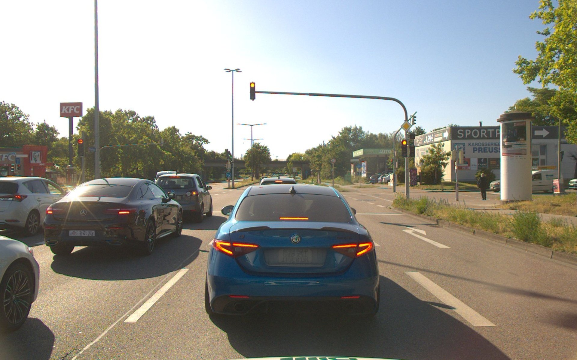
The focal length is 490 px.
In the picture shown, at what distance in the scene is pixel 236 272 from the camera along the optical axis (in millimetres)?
4550

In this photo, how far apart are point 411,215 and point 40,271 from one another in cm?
1673

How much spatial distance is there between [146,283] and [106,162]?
67587 millimetres

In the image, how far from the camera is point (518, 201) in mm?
20270

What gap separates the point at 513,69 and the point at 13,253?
26.3 m

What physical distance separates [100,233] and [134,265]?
0.77m

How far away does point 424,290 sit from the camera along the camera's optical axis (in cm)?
670

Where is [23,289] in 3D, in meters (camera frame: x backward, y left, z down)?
(-4.80, 2.67, 1.07)

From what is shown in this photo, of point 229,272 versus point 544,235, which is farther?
point 544,235

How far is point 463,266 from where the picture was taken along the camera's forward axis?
861 cm

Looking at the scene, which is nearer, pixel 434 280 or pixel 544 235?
pixel 434 280

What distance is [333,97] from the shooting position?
81.3ft

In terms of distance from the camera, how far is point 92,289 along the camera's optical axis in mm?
6592

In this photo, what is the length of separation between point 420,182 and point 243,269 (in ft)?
175

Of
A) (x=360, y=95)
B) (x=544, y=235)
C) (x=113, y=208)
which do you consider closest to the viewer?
(x=113, y=208)

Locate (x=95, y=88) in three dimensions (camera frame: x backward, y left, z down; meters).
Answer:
(-25.50, 10.39, -4.44)

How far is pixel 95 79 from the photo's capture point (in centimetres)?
2538

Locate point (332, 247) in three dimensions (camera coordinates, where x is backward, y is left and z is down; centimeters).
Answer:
(-461, -37, 64)

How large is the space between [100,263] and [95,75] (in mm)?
19464

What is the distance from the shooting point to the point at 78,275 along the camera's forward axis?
24.7 ft

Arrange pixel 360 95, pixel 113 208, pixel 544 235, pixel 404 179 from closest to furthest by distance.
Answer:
pixel 113 208 → pixel 544 235 → pixel 360 95 → pixel 404 179

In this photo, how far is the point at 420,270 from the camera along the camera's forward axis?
26.9 ft

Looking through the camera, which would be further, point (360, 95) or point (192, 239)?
point (360, 95)
